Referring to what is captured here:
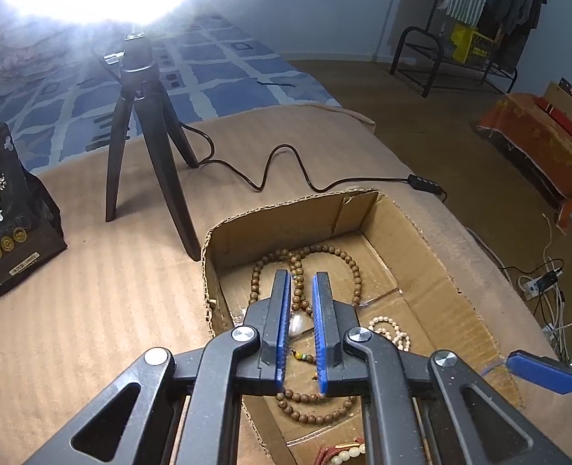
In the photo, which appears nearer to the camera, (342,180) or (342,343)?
(342,343)

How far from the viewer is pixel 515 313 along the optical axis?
0.825 feet

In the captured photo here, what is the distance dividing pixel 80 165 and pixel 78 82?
42.9 cm

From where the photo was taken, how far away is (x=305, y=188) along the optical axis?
33.3 cm

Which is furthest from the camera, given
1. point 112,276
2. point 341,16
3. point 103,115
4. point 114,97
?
point 341,16

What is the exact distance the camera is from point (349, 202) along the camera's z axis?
0.820 feet

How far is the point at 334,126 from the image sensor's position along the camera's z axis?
43.4 cm

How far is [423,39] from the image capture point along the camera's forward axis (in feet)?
4.753

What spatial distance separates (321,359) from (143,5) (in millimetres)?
215

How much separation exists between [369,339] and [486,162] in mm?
1405

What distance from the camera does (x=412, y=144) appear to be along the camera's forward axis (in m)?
1.056

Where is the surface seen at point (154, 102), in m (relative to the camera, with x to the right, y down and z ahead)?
(-0.104, -0.098, 0.184)

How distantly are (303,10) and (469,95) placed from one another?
139.3cm

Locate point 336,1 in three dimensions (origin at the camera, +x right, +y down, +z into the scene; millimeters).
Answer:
(287, -1373, 1238)

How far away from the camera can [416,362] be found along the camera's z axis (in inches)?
2.78

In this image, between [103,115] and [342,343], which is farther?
[103,115]

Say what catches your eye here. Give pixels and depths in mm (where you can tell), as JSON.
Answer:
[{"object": "wooden bead necklace", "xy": [345, 258]}, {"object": "cardboard box", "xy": [290, 206], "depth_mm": 227}]

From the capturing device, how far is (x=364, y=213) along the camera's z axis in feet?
0.885
